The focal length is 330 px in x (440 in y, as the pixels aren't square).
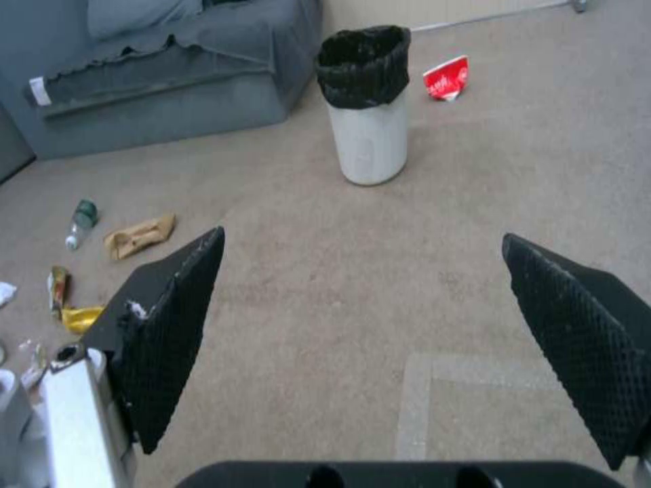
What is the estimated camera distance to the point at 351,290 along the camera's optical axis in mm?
689

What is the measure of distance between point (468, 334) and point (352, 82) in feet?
1.570

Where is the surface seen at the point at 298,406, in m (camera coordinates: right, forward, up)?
(-0.046, 0.551, -0.197)

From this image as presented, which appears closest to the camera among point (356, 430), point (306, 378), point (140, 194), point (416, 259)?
point (356, 430)

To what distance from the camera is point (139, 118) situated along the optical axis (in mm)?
1464

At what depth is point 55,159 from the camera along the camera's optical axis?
1699 millimetres

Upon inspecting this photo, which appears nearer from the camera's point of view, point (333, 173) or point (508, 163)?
point (508, 163)

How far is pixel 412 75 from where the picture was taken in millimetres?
1323

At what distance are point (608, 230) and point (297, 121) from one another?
3.270ft

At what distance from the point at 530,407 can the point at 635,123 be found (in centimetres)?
73.3

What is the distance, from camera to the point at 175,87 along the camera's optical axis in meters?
1.325

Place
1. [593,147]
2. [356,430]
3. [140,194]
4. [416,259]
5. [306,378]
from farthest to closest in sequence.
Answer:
[140,194]
[593,147]
[416,259]
[306,378]
[356,430]

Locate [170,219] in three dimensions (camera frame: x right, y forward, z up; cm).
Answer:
(-47.1, 100.0, 6.6)

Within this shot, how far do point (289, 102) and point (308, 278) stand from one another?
76.0 cm

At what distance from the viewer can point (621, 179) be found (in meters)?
0.720

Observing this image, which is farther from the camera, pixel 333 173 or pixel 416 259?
pixel 333 173

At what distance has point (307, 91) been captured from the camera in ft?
4.859

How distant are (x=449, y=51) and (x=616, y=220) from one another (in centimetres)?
95.6

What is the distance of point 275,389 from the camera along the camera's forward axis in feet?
1.903

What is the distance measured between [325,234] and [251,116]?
705 mm

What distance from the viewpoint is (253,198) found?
100.8 cm

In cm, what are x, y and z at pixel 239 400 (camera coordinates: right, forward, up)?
(-15.2, 57.6, -20.0)

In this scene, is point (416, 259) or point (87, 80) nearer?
point (416, 259)
